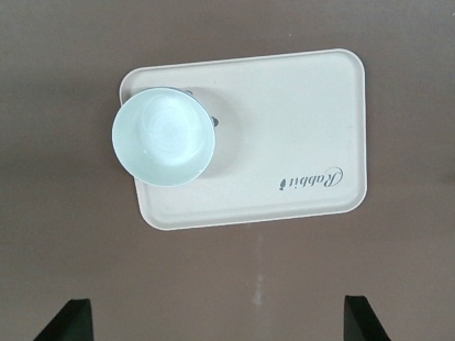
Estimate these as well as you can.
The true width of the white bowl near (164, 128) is 120 mm.
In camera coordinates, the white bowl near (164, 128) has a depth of 533 mm.
